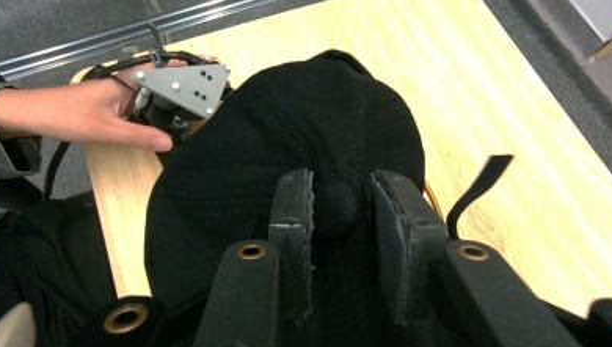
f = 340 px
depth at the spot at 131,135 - 319 millimeters
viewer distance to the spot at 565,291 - 374 millimeters
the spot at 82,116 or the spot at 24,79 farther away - The spot at 24,79
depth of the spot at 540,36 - 1278 millimeters
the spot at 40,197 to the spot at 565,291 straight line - 772 millimeters
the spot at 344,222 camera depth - 98 millimeters
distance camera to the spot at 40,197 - 577 millimeters
